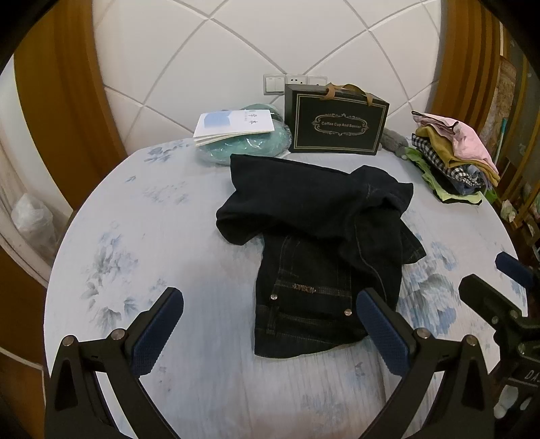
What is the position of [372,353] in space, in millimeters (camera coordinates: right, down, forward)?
(155, 185, 237)

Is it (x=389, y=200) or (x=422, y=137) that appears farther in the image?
(x=422, y=137)

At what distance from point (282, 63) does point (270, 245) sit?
2.243 ft

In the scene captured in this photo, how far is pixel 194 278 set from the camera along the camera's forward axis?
321 millimetres

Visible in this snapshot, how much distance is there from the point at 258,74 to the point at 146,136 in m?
0.525

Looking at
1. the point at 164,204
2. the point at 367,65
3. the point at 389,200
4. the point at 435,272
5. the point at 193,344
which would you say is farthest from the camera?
the point at 367,65

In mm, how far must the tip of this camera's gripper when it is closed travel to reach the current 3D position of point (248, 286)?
194

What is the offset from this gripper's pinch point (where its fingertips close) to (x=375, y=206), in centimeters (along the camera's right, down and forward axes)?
(12.2, -5.9, 8.1)

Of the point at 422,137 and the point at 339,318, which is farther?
the point at 422,137

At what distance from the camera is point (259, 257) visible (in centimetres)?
34.7

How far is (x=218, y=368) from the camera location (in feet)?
0.760

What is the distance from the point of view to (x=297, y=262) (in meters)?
0.297

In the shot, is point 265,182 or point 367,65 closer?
point 265,182

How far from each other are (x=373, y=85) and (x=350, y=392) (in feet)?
3.377

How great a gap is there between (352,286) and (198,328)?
0.226 metres

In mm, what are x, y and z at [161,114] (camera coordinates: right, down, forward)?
(-427, -458, 667)

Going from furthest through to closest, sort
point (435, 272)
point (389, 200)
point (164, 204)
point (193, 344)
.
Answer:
point (164, 204) > point (435, 272) > point (193, 344) > point (389, 200)

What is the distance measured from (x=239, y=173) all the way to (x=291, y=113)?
0.280 m

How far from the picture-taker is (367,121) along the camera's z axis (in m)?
0.478

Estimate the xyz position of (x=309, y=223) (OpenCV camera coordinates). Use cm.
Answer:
(5.0, -0.5, 24.5)

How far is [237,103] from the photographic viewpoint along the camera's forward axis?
69.4 centimetres

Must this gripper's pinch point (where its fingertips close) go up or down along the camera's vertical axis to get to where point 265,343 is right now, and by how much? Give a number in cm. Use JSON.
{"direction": "down", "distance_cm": 11.7}

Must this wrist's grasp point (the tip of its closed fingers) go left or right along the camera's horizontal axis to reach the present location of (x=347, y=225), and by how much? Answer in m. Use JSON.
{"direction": "right", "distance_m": 0.091}

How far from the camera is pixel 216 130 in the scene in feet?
1.427

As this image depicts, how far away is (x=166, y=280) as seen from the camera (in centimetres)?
31.8

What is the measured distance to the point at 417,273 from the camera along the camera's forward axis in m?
0.316

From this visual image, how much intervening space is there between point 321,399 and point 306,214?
0.248m
